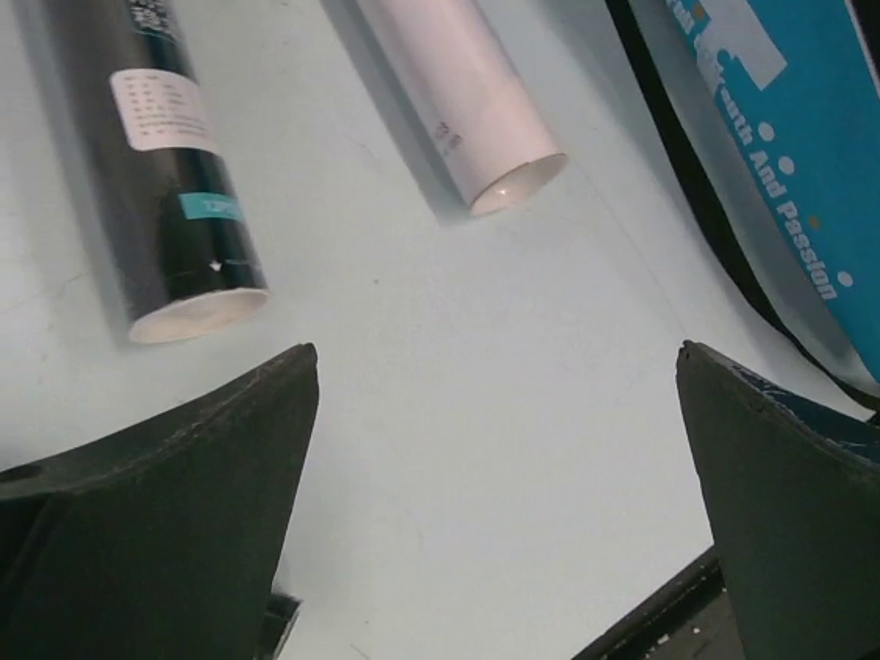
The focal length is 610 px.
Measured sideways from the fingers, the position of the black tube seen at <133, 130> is 6.8 inches to the left.
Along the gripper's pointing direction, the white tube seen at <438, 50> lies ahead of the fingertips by 9.5 inches.
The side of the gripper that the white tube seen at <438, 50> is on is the left.
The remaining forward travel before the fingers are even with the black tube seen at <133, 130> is 6.2 inches.
